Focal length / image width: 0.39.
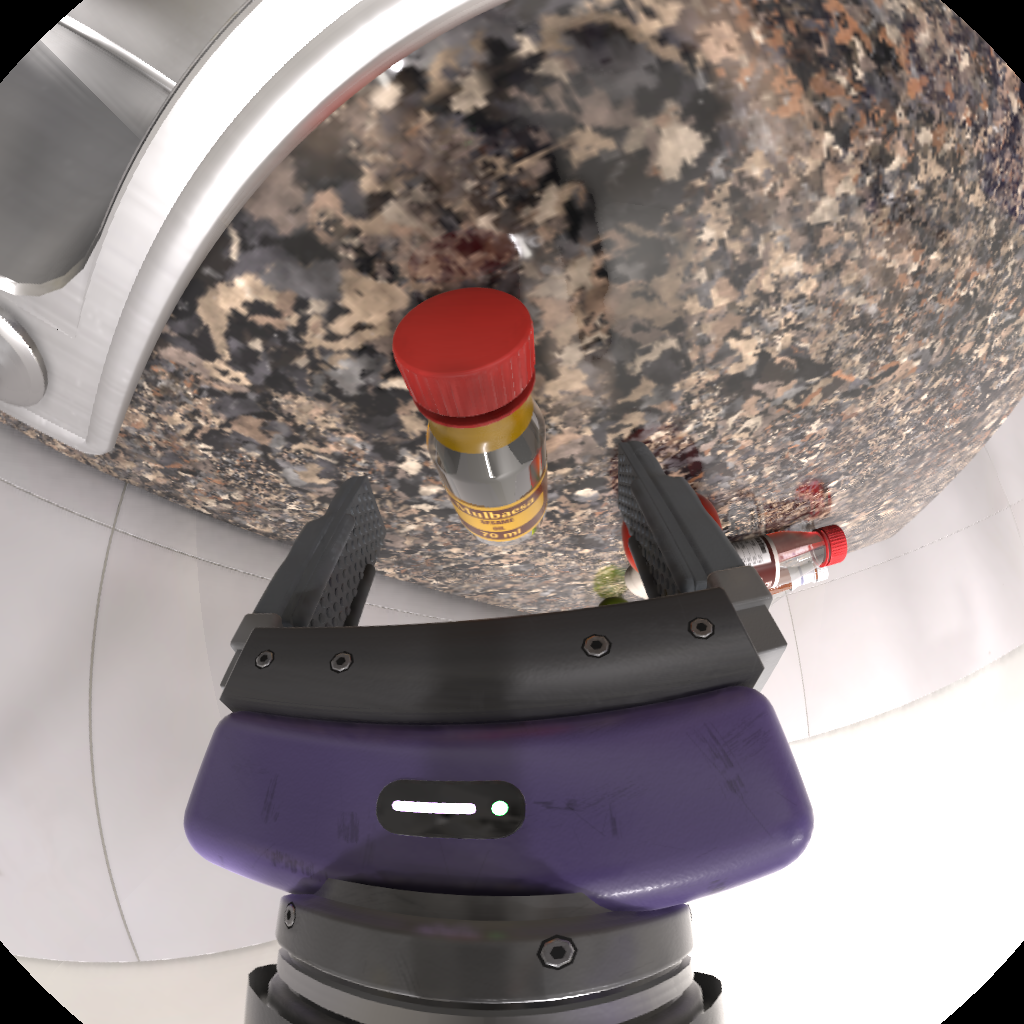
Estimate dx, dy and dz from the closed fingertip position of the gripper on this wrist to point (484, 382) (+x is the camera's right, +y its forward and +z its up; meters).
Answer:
(0.000, -0.061, 0.022)

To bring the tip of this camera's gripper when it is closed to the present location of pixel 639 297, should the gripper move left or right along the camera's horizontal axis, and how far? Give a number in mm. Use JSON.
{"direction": "right", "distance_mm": 47}

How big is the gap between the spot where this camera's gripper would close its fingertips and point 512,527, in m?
0.020

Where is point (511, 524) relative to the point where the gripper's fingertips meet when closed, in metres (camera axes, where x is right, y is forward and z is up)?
(0.007, 0.009, -0.014)

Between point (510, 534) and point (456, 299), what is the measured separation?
10.0 centimetres

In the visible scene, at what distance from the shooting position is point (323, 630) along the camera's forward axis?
0.226 feet

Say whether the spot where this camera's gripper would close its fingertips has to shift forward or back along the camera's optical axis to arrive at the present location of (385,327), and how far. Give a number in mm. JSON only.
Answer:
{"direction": "back", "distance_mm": 38}

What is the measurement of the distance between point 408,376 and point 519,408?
0.034 m

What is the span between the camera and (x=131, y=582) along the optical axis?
158mm

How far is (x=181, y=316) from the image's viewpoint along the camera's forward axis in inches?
3.54

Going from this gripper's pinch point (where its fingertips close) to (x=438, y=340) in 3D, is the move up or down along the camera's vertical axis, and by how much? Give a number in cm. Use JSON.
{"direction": "up", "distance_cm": 3.4}

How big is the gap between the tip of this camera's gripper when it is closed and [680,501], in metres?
0.072

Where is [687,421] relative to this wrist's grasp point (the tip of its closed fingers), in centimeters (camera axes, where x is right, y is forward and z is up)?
(9.0, 2.2, 3.4)

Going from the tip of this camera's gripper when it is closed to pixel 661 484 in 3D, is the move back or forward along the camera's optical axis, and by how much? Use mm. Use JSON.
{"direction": "back", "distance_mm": 40}

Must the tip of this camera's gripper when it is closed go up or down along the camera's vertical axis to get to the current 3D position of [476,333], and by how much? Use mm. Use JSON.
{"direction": "up", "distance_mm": 36}

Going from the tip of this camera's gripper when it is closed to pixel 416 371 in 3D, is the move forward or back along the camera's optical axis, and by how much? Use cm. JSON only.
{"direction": "back", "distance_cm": 6.4}

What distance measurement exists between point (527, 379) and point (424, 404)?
0.028 metres

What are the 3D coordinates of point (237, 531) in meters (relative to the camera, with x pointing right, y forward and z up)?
(-0.192, 0.237, -0.014)

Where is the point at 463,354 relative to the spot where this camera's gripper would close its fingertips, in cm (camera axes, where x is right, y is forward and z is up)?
(-0.5, -6.3, 2.9)

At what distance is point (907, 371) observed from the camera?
5.14 inches
